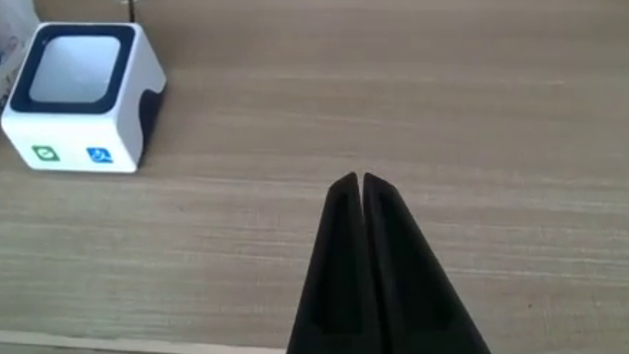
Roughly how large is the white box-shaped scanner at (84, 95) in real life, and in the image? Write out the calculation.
Actual size ≈ 13.0 cm
Opposite edges: (84, 23), (84, 170)
Apparent size = 170 - 23 = 147 px
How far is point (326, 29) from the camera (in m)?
0.558
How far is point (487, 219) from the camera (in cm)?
41.3
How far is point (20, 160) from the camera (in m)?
0.438
